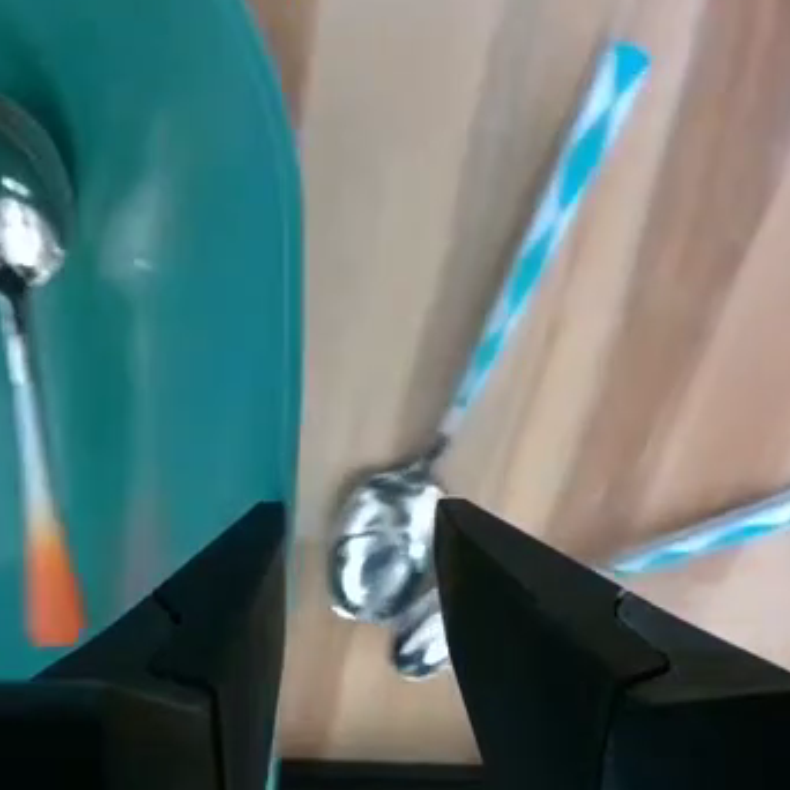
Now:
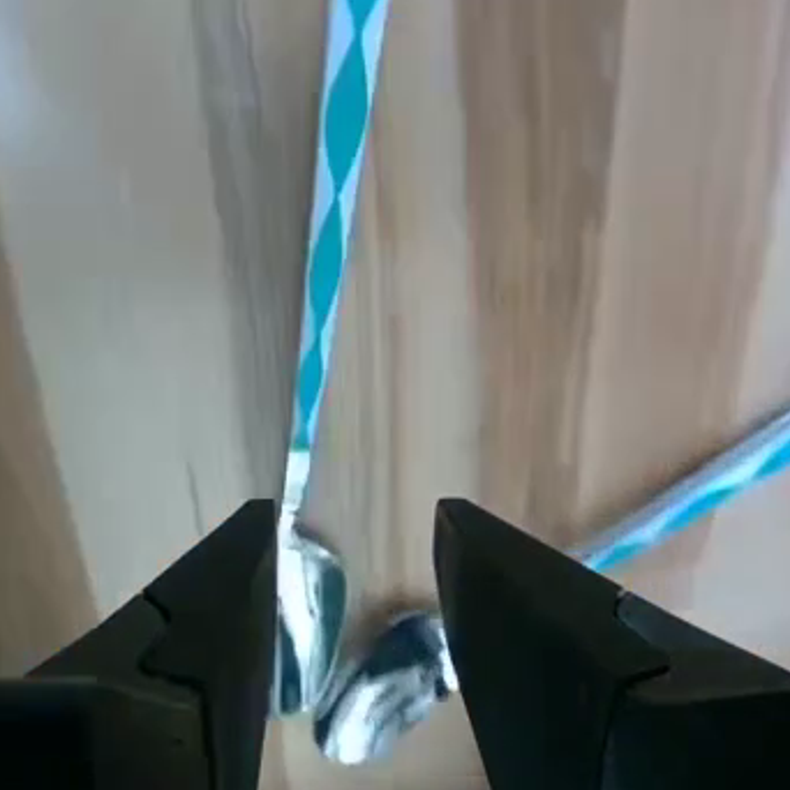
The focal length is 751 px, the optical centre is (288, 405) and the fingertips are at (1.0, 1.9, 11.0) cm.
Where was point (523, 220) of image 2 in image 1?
[673, 272]
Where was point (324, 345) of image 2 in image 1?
[506, 331]
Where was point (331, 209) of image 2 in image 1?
[547, 229]
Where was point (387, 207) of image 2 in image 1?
[582, 240]
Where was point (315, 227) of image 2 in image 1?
[530, 240]
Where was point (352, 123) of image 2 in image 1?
[582, 171]
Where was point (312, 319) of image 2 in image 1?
[505, 310]
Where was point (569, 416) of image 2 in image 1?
[656, 437]
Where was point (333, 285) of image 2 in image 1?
[527, 289]
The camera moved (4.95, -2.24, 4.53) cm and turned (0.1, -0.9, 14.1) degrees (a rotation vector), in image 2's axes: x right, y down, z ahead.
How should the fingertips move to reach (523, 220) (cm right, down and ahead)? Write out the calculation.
Same point in image 1: (673, 272)
Lens distortion: small
Without the rotation = (673, 272) rotated by (-0.1, 0.9, -14.1) degrees = (643, 180)
Parallax in x = 643 - 523 = 120 px
Pixels from centre = 643 - 288 = 355 px
Depth = (focal length * move right - pixels from centre * move ahead) / parallax = (751 * 4.95 - 355 * 4.53) / 120 = (3717.45 - 1608.15) / 120 = 2109.3 / 120 = 17.6 cm
Right of the camera = (x - centre x) * depth / focal length = (523 - 288) * 17.6 / 751 = 5.5 cm
Down from the camera = (y - centre y) * depth / focal length = (220 - 405) * 17.6 / 751 = -4.3 cm
From the fingertips = (right, down, depth) - fingertips = (5.5, -4.3, 17.6) - (1.0, 1.9, 11.0) = (4.5, -6.2, 6.6) cm
Is that point where the fingertips would close? no
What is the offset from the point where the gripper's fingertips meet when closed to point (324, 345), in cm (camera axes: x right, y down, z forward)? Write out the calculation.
Same point in image 1: (506, 331)
Lens distortion: small
Without the rotation = (506, 331) rotated by (-0.1, 0.9, -14.1) degrees = (494, 279)
Parallax in x = 494 - 324 = 170 px
Pixels from centre = 494 - 288 = 206 px
Depth = (focal length * move right - pixels from centre * move ahead) / parallax = (751 * 4.95 - 206 * 4.53) / 170 = (3717.45 - 933.18) / 170 = 2784.27 / 170 = 16.4 cm
Right of the camera = (x - centre x) * depth / focal length = (324 - 288) * 16.4 / 751 = 0.8 cm
Down from the camera = (y - centre y) * depth / focal length = (345 - 405) * 16.4 / 751 = -1.3 cm
From the fingertips = (right, down, depth) - fingertips = (0.8, -1.3, 16.4) - (1.0, 1.9, 11.0) = (-0.2, -3.2, 5.4) cm
Is that point where the fingertips would close? no
